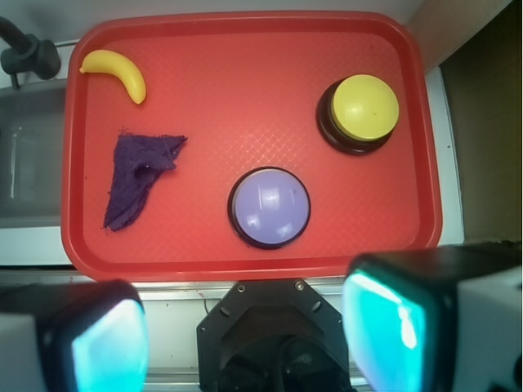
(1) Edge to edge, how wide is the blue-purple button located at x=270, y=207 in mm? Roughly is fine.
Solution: Best guess: 83 mm.
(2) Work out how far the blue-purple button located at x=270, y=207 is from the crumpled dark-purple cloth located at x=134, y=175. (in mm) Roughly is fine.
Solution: Estimated: 149 mm.
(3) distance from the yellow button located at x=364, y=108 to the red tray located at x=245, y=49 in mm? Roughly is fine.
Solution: The distance is about 152 mm.
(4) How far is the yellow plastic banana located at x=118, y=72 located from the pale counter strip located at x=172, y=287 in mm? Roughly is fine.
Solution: Straight line: 243 mm.
